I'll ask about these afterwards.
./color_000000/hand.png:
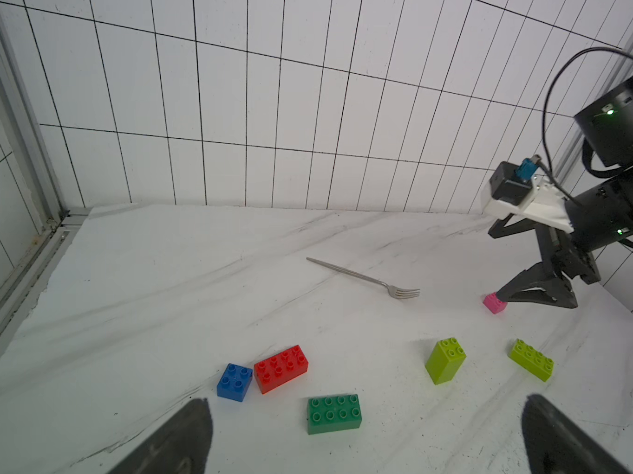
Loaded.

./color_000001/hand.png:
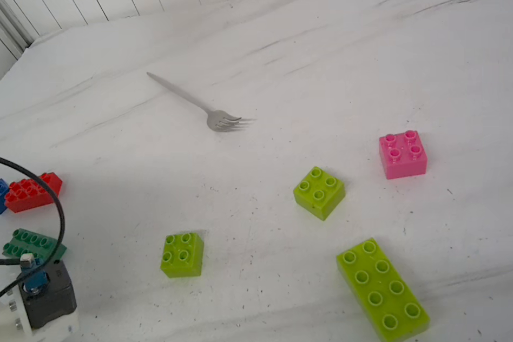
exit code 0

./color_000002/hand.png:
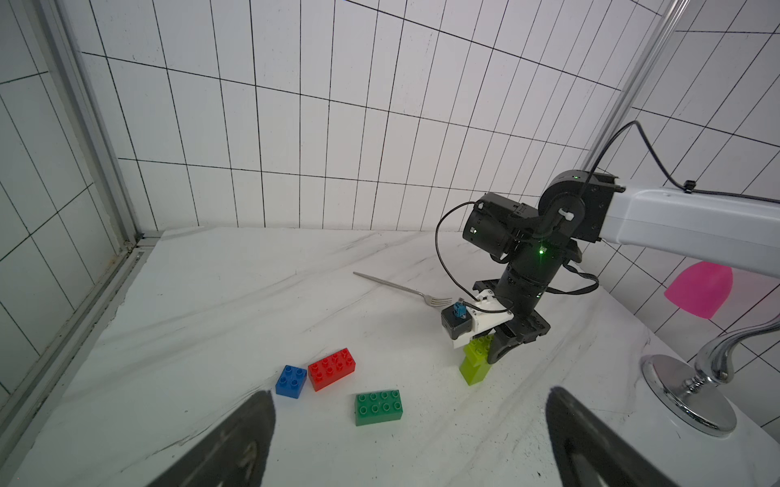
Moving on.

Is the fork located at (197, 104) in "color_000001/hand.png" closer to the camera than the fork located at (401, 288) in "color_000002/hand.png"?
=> yes
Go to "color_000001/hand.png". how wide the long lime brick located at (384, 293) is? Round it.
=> about 3 cm
